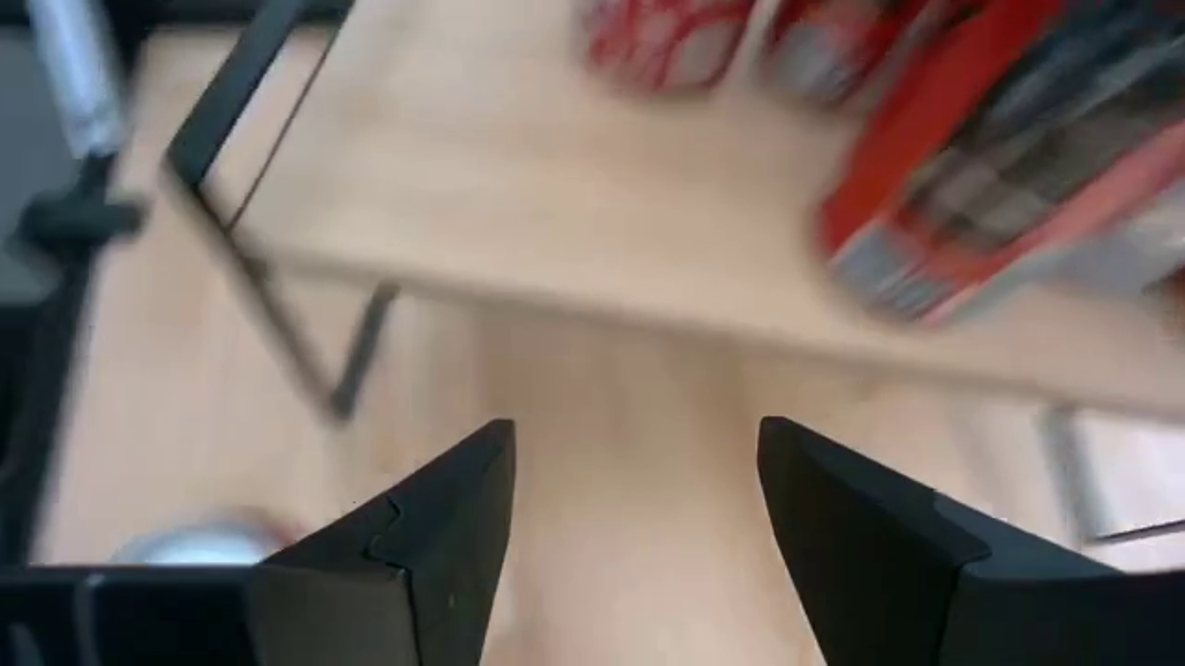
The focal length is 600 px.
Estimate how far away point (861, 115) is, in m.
0.228
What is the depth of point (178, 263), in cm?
32.6
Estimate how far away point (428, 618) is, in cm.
6.4
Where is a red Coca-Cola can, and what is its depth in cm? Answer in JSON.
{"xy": [660, 43], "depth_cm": 20.5}
